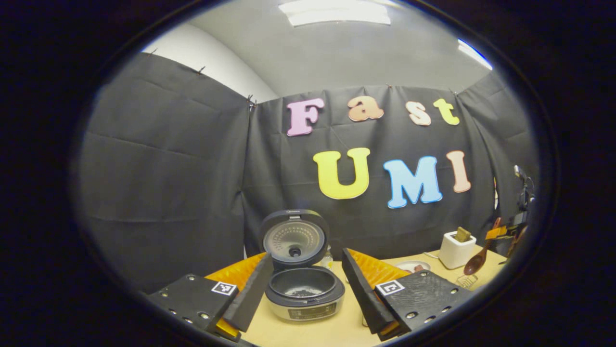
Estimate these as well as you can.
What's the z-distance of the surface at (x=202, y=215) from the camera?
72.8 centimetres

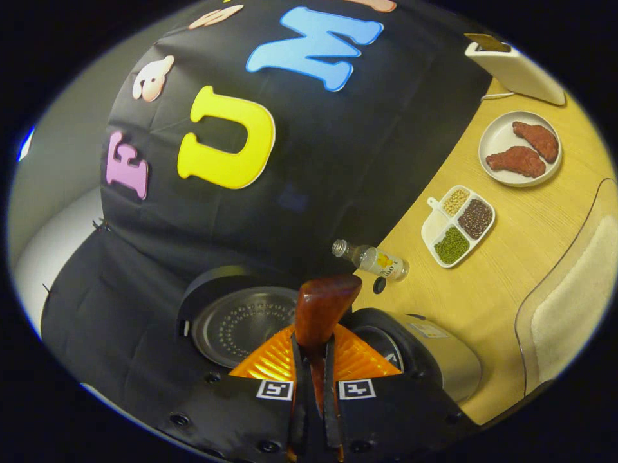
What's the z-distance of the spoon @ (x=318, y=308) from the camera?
8.8 centimetres

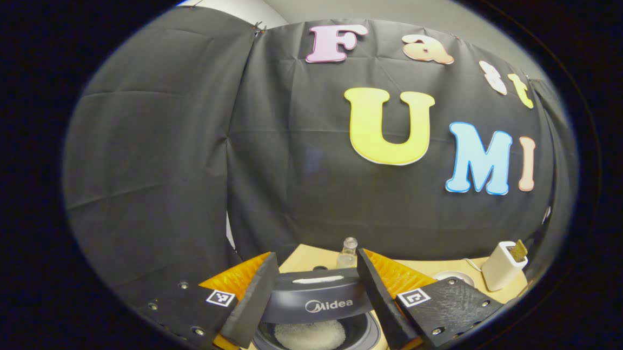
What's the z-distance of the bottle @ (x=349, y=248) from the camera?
46.6 centimetres

